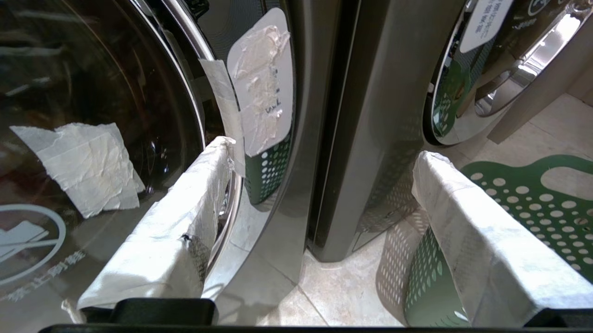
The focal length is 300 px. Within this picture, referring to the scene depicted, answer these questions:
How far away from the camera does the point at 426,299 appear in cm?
47.6

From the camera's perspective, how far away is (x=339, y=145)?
36.2 cm

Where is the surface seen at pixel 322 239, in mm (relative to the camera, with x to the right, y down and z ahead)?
(48, 134, 568)

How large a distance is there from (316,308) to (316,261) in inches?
4.10

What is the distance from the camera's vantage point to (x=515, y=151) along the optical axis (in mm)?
983

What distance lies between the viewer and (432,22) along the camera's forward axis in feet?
0.864

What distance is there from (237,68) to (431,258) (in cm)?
41.9

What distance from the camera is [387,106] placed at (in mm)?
334

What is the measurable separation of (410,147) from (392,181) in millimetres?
80

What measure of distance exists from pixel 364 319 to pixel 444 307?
244 mm

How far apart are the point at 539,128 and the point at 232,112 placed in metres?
1.259

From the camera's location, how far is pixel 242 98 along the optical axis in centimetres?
18.5

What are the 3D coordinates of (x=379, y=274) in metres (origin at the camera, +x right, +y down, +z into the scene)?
(0.188, 0.245, 0.695)

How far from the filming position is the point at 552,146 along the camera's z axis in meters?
1.016

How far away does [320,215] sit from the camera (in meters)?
0.500

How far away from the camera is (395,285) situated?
65.8 centimetres

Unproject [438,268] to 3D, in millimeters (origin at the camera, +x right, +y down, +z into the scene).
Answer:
(202, 145, 433)
